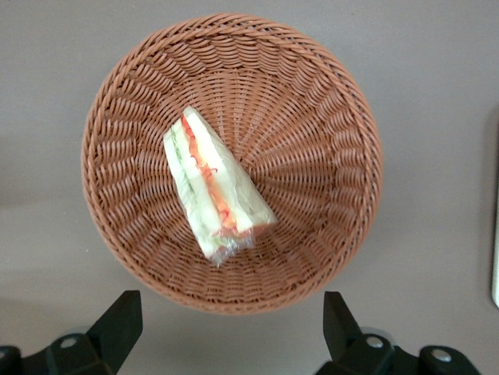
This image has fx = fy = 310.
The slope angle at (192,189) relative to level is 46°.
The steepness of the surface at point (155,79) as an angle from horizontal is 62°.
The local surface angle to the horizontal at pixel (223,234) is 12°.
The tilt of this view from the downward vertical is 12°.
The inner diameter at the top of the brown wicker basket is 27.3 cm.
